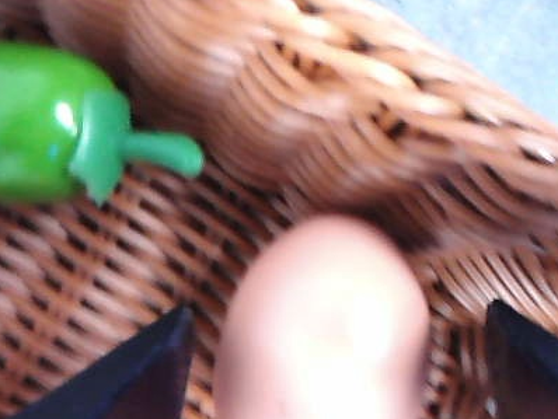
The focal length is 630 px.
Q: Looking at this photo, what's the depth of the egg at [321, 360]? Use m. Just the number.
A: 0.118
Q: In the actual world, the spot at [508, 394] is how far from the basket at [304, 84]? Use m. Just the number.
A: 0.065
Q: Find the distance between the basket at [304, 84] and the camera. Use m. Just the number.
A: 0.110
